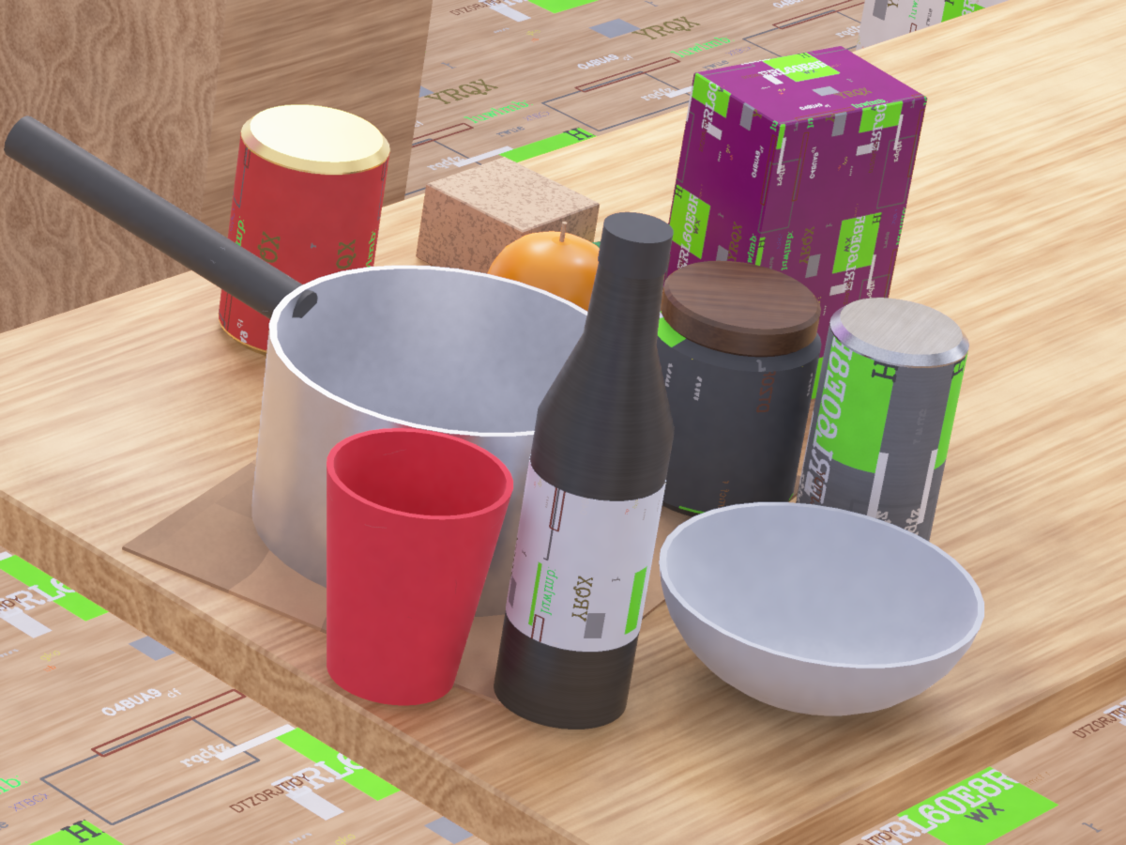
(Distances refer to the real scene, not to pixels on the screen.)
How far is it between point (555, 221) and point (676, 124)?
0.847ft

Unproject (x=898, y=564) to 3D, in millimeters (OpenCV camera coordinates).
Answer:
(155, 66, 2221)

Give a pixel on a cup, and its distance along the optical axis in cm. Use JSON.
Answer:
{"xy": [407, 559], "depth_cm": 206.3}

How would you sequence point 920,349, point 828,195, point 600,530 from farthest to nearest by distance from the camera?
point 828,195 → point 920,349 → point 600,530

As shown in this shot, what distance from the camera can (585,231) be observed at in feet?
8.23

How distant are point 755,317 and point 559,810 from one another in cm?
31.6

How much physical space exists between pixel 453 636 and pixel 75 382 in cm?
32.6

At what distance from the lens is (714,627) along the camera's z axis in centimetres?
211.3

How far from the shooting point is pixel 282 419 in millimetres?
2183

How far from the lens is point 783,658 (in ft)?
6.89

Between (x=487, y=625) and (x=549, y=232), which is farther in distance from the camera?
(x=549, y=232)

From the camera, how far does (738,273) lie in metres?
2.31

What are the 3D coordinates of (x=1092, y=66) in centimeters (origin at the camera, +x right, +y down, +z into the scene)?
(31.9, -21.5, 289.4)

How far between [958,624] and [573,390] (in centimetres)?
24.3

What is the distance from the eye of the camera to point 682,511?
2.30m

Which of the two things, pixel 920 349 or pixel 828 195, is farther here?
pixel 828 195

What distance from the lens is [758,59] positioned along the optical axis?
15.004 feet

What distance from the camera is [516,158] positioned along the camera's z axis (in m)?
4.29
